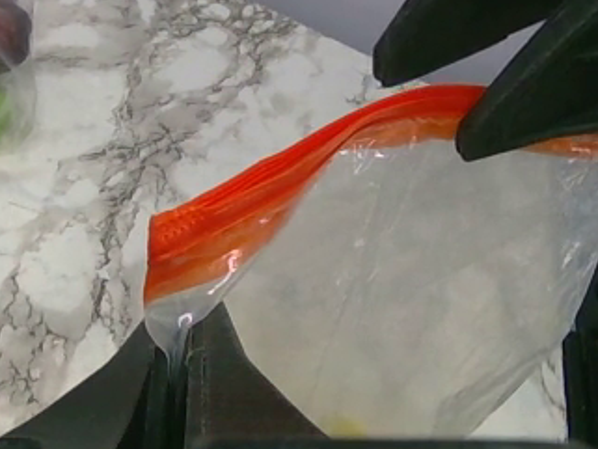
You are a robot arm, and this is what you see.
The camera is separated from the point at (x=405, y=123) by 177 mm.
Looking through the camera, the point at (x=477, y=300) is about 230 mm away.
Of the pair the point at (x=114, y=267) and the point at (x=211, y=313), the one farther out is the point at (x=114, y=267).
